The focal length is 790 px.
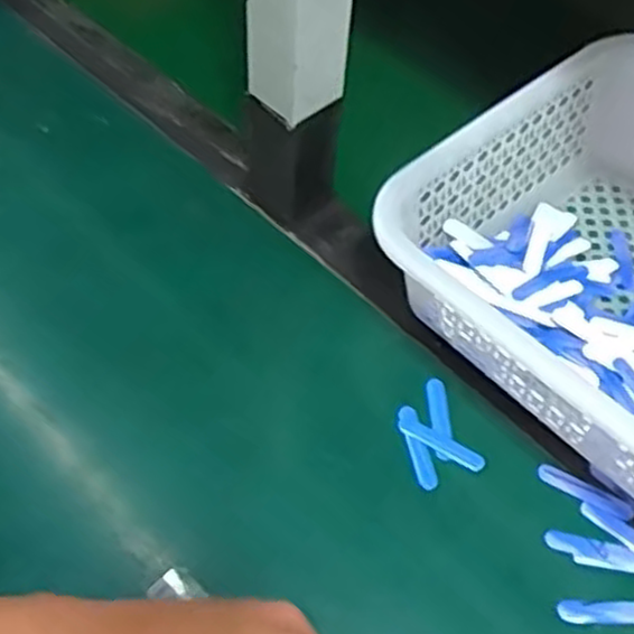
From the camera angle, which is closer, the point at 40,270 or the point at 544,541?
the point at 544,541

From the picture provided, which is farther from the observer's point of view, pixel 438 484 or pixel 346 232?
pixel 346 232

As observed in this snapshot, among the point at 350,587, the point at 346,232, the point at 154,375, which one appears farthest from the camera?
the point at 346,232

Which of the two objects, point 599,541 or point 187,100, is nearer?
point 599,541

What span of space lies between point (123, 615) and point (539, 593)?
223mm

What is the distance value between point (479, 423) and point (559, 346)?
0.07 metres

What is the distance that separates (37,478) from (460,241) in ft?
0.95

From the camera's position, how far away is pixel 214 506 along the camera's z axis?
433 millimetres

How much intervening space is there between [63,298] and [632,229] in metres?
0.38

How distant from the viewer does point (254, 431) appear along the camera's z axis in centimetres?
46.2

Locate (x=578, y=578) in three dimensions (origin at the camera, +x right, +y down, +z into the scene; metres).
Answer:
(0.132, 0.134, 0.412)

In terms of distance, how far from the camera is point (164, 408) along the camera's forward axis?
476 millimetres

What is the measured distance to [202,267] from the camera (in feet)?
1.72

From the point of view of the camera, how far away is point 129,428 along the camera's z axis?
1.513ft

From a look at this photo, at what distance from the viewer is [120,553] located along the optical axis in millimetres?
408

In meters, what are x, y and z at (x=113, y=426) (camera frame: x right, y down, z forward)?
(-0.122, 0.066, 0.460)

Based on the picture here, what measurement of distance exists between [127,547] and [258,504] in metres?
0.08

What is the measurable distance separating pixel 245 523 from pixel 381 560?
2.98 inches

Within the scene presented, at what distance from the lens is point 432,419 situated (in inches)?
18.09

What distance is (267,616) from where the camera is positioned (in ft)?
0.94

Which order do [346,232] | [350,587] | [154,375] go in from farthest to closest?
[346,232] → [154,375] → [350,587]

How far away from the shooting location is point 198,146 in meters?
0.60

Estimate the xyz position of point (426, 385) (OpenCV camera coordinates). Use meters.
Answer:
(0.063, 0.041, 0.472)
